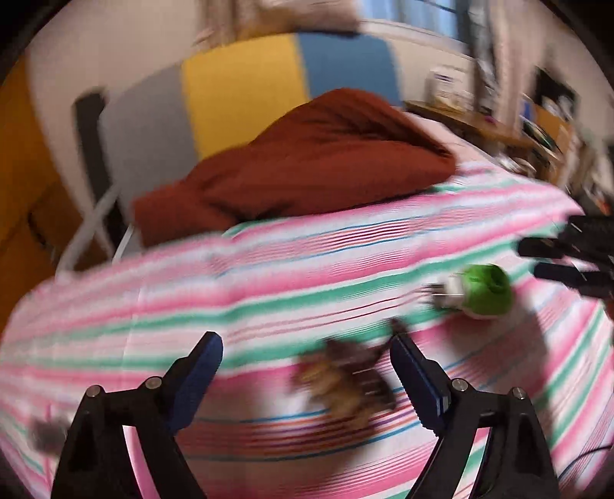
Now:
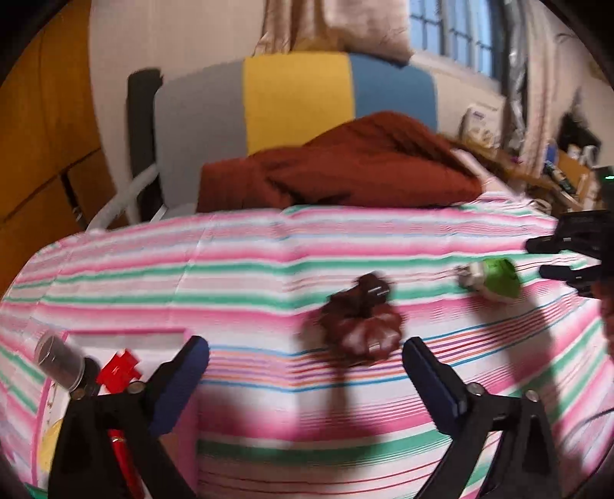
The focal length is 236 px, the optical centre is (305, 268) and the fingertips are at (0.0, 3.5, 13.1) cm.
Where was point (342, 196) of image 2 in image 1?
[286, 205]
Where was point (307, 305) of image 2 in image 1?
[247, 364]
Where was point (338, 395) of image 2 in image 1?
[295, 467]
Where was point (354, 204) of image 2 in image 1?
[300, 213]
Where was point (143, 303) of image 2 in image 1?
[101, 367]
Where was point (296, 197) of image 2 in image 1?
[236, 214]
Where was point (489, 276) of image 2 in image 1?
[470, 294]
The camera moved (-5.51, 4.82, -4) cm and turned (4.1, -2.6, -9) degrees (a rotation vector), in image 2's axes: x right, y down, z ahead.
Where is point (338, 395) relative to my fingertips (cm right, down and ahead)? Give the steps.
Match in image 1: (295, 467)
Lens distortion: too large to triangulate
Depth by eye ~ 14.9 cm
Right of the camera ~ 2.4 cm
Down from the camera ~ 9.0 cm
Offset = (right, down, depth) - fingertips = (2.4, 9.0, 14.9) - (0.0, 3.5, 13.1) = (2.4, 5.5, 1.8) cm
Would closing now pinch that exact spot? no
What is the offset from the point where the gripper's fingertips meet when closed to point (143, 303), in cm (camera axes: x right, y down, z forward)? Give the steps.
Match in image 1: (101, 367)
Lens distortion: too large to triangulate
Depth by eye ~ 21.4 cm
Right of the camera ~ -17.8 cm
Down from the camera ~ 3.8 cm
Offset = (right, down, depth) - fingertips = (-17.8, 3.8, 21.4) - (0.0, 3.5, 13.1) = (-17.8, 0.3, 8.3) cm
Would closing now pinch that exact spot? no
